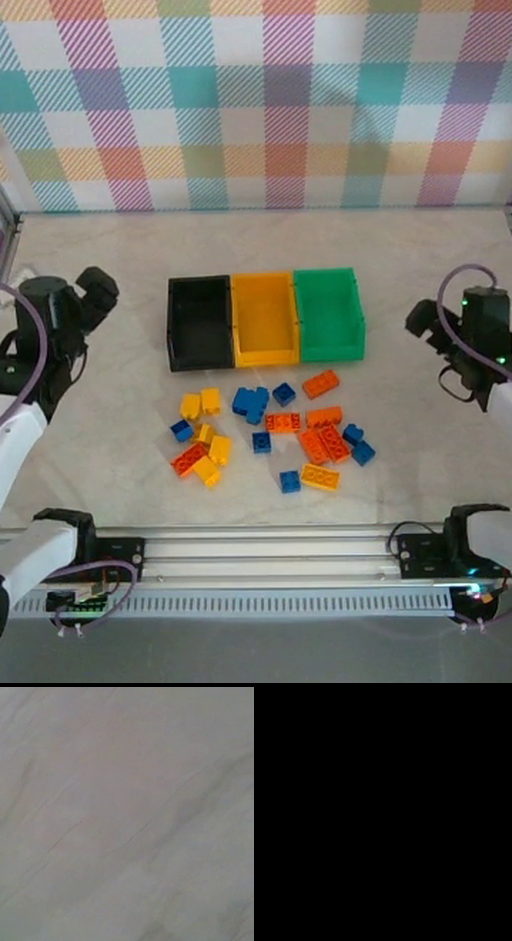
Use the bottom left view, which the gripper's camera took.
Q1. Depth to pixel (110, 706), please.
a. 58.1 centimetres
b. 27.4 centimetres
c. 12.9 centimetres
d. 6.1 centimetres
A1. b

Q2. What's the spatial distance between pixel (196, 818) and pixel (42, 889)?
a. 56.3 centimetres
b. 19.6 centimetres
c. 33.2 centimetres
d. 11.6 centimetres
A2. d

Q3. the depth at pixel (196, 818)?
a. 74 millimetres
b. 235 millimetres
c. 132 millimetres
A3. b

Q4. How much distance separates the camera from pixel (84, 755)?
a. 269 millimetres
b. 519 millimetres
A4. a

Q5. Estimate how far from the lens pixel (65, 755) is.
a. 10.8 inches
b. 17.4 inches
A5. a

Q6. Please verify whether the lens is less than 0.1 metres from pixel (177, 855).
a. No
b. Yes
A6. a

